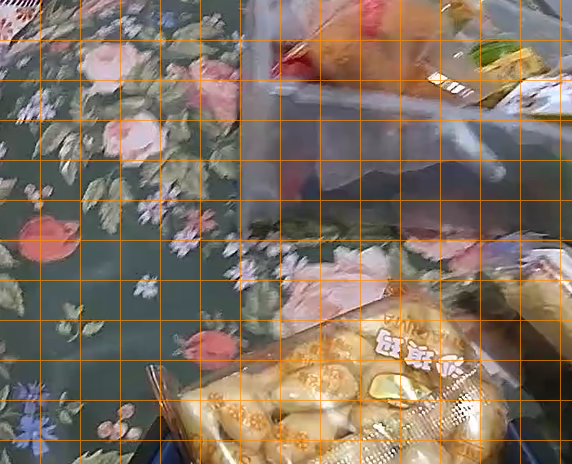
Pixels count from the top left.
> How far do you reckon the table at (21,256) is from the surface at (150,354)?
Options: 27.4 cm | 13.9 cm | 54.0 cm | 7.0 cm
7.0 cm
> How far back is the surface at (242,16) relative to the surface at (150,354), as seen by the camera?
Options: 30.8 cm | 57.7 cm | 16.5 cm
16.5 cm
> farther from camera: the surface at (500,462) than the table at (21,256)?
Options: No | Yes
No
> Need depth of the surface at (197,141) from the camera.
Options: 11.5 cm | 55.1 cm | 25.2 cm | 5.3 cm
25.2 cm
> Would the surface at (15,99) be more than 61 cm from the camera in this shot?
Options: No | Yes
No
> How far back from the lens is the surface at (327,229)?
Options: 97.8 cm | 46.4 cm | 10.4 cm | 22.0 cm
22.0 cm
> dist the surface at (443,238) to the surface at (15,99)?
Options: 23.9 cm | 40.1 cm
23.9 cm
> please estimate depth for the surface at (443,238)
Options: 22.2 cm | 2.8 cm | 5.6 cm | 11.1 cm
22.2 cm
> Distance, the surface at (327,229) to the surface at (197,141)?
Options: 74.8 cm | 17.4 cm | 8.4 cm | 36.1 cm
8.4 cm
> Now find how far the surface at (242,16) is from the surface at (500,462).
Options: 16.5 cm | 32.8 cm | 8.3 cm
32.8 cm
